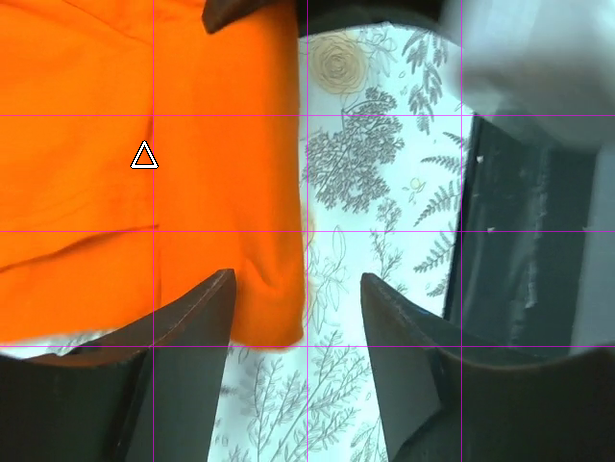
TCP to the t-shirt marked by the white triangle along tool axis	6.4cm.
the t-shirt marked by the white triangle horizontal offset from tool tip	Left: 7.4cm.
